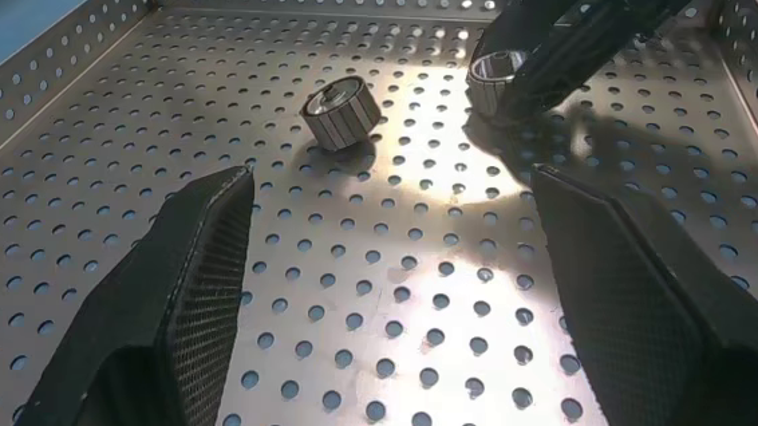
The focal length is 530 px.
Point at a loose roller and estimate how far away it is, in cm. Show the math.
Position in the image: (339, 113)
Opposite edges: (311, 129), (373, 98)
Span in the image = sqrt((373 - 311)^2 + (129 - 98)^2) = 69 px
Real span ≈ 3.5 cm
Distance from the camera = focal length * real span / span in the image = 530 * 3.5 / 69 = 26.9 cm
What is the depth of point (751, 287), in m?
0.191
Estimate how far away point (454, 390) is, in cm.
17.4
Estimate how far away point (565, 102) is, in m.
0.279
